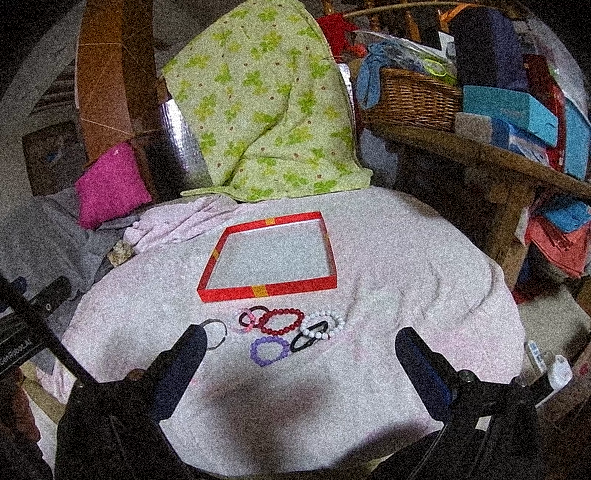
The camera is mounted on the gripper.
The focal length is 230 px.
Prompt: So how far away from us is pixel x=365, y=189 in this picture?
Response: 82.6 cm.

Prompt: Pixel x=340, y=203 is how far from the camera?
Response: 73.1 cm.

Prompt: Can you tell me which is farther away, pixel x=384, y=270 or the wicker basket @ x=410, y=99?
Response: The wicker basket @ x=410, y=99.

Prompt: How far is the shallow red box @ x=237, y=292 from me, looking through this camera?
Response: 39.7 cm.

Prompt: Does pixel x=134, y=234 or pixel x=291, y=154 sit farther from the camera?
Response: Pixel x=291, y=154.

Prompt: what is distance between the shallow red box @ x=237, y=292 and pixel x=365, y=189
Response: 65.6 cm.

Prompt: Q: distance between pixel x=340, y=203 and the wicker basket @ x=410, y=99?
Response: 46.5 cm.

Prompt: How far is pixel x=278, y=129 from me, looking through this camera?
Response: 95.4 cm.

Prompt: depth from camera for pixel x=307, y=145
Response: 93.7 cm.

